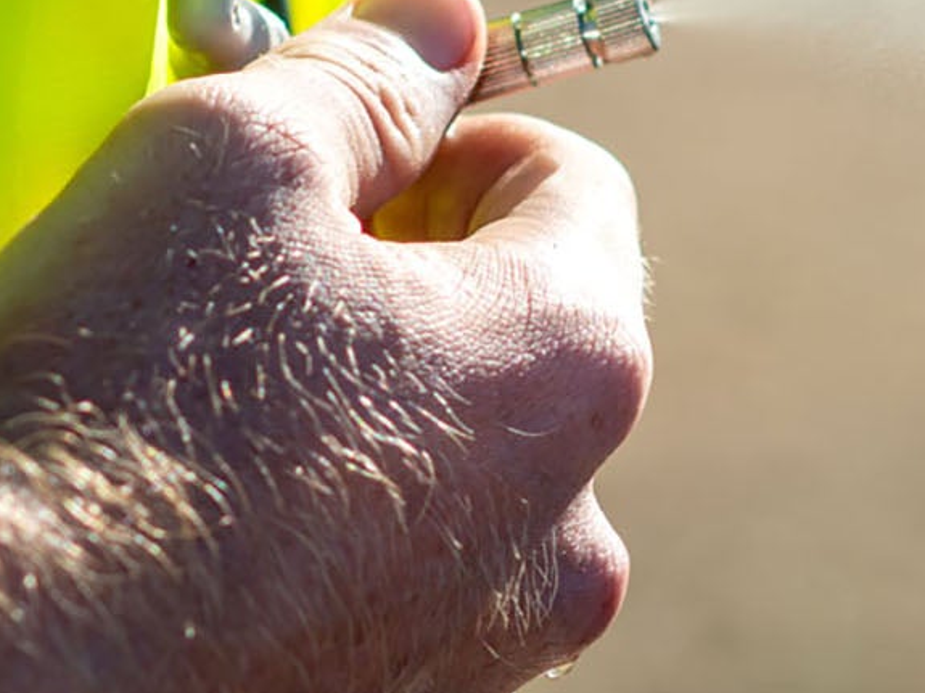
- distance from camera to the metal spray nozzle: 52.9 cm
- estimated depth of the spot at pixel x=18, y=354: 45.2 cm
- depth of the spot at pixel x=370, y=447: 46.9 cm
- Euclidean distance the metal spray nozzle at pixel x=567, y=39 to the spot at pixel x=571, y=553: 7.2 cm
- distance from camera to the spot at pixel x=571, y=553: 50.5 cm
